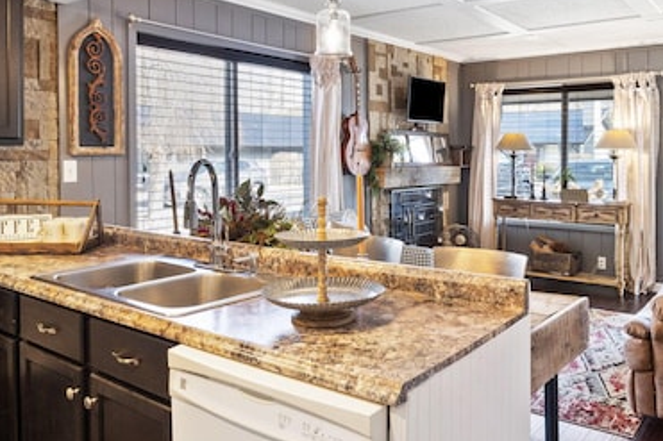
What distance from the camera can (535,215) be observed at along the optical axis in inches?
244

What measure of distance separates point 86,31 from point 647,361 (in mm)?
3403

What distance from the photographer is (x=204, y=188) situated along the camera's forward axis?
410 cm

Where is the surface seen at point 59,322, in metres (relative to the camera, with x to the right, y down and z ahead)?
(-0.87, 0.33, 2.05)

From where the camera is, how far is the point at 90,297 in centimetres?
195

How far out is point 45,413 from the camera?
2.17 meters

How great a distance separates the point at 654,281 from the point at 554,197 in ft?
4.28

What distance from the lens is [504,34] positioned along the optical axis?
541 cm

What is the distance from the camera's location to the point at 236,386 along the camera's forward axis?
142 cm

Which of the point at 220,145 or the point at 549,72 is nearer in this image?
the point at 220,145

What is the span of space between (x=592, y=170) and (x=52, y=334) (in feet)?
18.8

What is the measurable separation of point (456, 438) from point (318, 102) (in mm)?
3861

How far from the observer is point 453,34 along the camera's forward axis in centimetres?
548

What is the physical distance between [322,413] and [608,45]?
582 centimetres

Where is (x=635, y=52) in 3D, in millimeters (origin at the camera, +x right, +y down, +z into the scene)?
(3009, -1664, 5950)

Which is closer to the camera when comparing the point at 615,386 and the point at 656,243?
the point at 615,386

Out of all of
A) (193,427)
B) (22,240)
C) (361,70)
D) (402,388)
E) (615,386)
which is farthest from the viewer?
(361,70)

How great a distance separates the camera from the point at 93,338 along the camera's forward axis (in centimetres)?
191

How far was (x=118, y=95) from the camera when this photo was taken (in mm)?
3632

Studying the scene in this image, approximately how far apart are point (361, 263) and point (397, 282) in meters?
0.17

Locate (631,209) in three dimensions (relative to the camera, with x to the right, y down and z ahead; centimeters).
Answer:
(293, -11, 591)

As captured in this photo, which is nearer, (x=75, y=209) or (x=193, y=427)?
(x=193, y=427)

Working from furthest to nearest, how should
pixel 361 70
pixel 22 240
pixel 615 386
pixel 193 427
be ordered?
1. pixel 361 70
2. pixel 615 386
3. pixel 22 240
4. pixel 193 427
